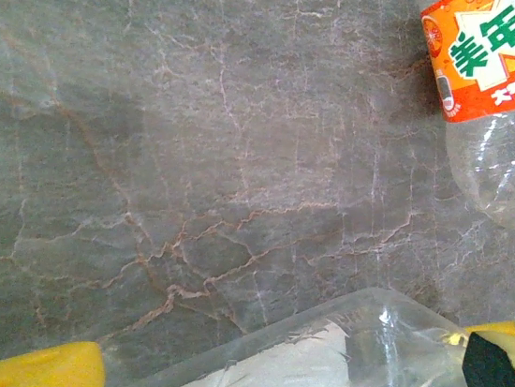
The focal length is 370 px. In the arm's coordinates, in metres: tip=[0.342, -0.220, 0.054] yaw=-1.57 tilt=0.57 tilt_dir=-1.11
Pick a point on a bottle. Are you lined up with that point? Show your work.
Bottle: pixel (511, 105)
Going straight down, the gripper lands at: (224, 292)
Gap right in the image ≈ 0.084 m
Gap up in the image ≈ 0.062 m
Image right, in the arm's axes = (cos(yaw), sin(yaw)) = (cos(-1.57), sin(-1.57)) = (0.001, -1.000)
Image up, in the arm's axes = (-sin(yaw), cos(yaw)) = (1.000, 0.001)
Move = gap right · image right + gap up · image up = 0.084 · (0.001, -1.000) + 0.062 · (1.000, 0.001) = (0.062, -0.084) m
Target = tip + move = (0.342, -0.220) + (0.062, -0.084) = (0.404, -0.304) m
Length of the move = √(0.062² + (-0.084)²) = 0.104 m
Lined up (within 0.02 m)? 0.104 ≥ 0.02, so no
